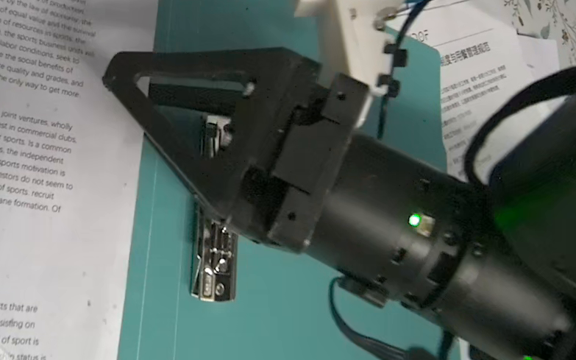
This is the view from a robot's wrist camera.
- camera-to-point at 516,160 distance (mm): 200
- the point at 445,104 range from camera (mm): 461
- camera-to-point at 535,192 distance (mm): 190
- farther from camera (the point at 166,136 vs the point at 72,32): point at 72,32
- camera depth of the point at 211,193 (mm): 188
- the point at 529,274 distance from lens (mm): 218
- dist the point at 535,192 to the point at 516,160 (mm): 14
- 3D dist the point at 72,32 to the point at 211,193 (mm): 127
